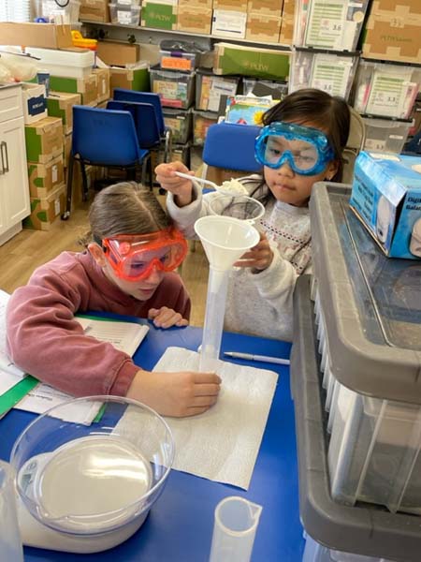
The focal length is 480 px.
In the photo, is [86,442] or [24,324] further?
[24,324]

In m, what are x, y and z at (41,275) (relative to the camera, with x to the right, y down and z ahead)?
(-0.34, -0.01, 0.97)

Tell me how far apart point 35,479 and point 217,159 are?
7.13ft

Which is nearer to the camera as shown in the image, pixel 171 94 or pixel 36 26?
pixel 36 26

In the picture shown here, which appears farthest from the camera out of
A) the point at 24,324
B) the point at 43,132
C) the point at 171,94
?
the point at 171,94

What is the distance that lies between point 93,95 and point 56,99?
0.61m

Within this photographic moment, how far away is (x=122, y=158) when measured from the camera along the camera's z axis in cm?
356

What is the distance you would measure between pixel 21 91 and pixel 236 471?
311 centimetres

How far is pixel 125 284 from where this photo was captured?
3.54 ft

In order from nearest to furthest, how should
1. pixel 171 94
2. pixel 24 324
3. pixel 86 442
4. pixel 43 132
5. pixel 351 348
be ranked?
pixel 351 348 → pixel 86 442 → pixel 24 324 → pixel 43 132 → pixel 171 94

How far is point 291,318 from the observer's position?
3.66 feet

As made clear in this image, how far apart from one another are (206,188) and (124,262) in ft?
4.17

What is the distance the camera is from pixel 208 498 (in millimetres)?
644

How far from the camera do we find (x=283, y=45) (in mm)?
4551

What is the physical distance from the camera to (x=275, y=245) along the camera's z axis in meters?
1.25

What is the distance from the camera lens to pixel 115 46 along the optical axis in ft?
15.9

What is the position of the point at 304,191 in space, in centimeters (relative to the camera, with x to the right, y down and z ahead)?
(23, -22, 118)

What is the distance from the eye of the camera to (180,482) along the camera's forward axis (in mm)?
663

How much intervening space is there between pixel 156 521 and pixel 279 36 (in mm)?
4722

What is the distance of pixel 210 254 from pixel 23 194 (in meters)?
2.98

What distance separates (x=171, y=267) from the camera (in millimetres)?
1029

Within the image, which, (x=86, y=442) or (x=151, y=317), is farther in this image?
(x=151, y=317)

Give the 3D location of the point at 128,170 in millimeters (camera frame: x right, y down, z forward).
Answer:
(-778, -1044, 4531)
